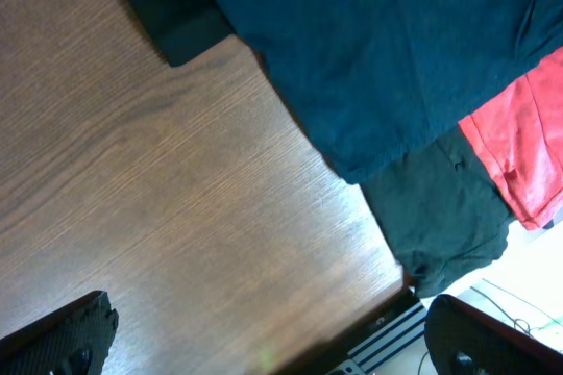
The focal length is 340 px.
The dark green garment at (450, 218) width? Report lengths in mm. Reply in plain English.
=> Somewhere near 120 millimetres.
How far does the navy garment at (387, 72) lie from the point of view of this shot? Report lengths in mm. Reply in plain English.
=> Its depth is about 261 millimetres.
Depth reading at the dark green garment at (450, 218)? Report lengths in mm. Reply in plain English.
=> 342 millimetres or so.
